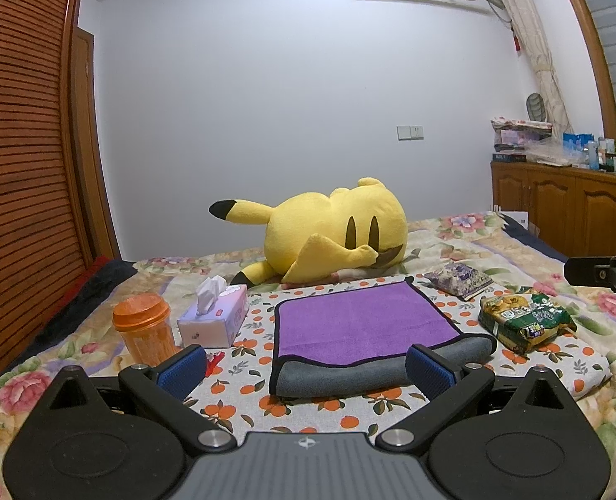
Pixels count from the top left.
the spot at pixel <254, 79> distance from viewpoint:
166 cm.
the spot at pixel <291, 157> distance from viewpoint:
179 cm.
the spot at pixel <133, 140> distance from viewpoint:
169 cm.
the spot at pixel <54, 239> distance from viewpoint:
68 cm.
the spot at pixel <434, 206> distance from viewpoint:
189 cm.
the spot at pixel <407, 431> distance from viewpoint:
6 cm.
